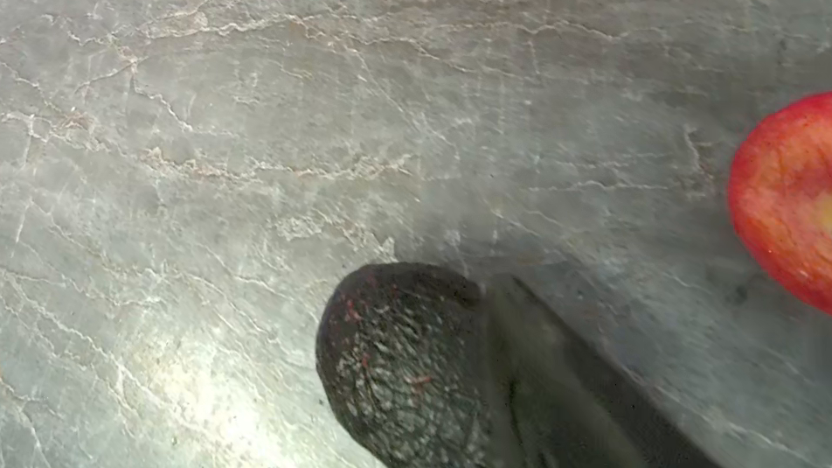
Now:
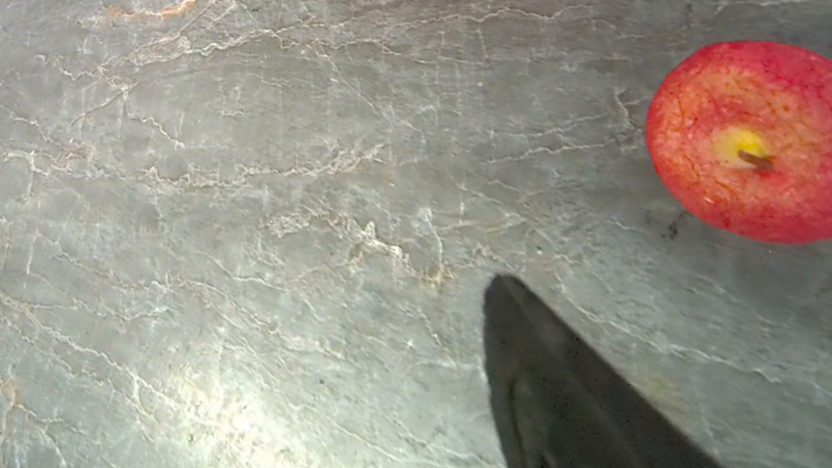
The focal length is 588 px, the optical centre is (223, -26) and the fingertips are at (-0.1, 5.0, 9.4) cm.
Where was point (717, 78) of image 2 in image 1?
out of view
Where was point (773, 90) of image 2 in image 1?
out of view
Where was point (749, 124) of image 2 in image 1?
out of view
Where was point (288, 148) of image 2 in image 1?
[305, 145]
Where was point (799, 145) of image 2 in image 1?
out of view
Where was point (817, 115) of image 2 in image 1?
out of view
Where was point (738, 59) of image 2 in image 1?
out of view
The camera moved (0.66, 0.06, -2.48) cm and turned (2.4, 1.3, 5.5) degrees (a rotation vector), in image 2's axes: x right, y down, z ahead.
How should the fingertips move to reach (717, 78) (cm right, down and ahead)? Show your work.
Match in image 1: out of view, so can't triangulate
Depth ≈ 17.5 cm
Right of the camera ≈ 14.7 cm
Down from the camera ≈ 2.9 cm
Offset = (right, down, depth) - fingertips = (14.7, 2.9, 17.5) - (-0.1, 5.0, 9.4) = (14.8, -2.1, 8.1) cm
Between the fingers? no
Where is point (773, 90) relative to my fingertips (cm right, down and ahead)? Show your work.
Match in image 1: out of view, so can't triangulate
Depth ≈ 16.6 cm
Right of the camera ≈ 15.5 cm
Down from the camera ≈ 3.1 cm
Offset = (right, down, depth) - fingertips = (15.5, 3.1, 16.6) - (-0.1, 5.0, 9.4) = (15.6, -1.9, 7.2) cm
Between the fingers? no
